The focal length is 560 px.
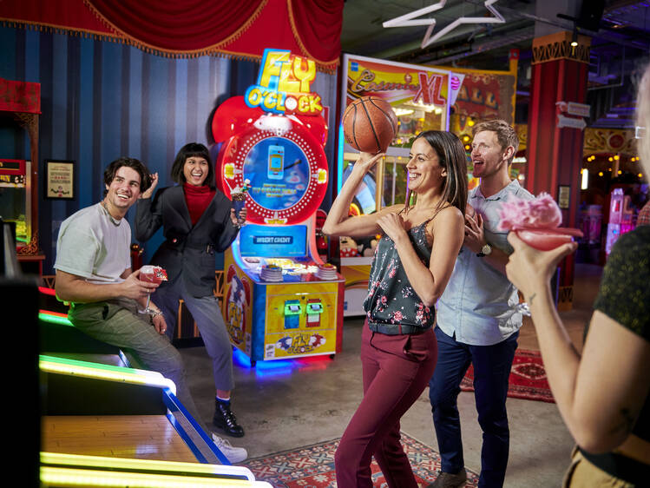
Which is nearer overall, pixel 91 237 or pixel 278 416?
pixel 91 237

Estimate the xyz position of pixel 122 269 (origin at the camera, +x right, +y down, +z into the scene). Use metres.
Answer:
(-0.99, 0.13, 2.74)

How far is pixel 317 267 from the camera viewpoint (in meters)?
4.66

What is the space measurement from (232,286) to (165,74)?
6.19ft

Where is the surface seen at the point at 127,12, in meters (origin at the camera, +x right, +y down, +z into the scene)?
(-1.58, -1.85, 4.45)

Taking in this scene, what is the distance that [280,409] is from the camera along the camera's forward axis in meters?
3.66

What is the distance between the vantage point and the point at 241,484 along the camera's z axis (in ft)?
4.39

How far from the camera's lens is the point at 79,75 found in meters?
4.41

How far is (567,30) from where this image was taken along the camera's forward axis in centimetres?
695

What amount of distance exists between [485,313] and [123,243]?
1739 mm

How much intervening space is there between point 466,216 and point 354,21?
24.5ft

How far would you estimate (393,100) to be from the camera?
631 cm

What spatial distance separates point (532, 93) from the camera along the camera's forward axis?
7349 millimetres

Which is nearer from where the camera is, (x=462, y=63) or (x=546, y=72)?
(x=546, y=72)

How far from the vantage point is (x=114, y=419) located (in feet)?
6.63

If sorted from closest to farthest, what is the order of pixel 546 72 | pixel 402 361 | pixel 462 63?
pixel 402 361 → pixel 546 72 → pixel 462 63

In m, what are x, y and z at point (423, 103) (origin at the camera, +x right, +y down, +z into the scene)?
(1.13, -1.62, 6.44)

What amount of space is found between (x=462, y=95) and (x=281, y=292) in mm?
4283

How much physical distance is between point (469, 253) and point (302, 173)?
91.9 inches

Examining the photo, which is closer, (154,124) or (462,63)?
(154,124)

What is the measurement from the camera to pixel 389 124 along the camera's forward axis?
2.48 m

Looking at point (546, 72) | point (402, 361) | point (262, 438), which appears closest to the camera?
point (402, 361)

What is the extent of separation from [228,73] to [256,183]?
1.22 metres
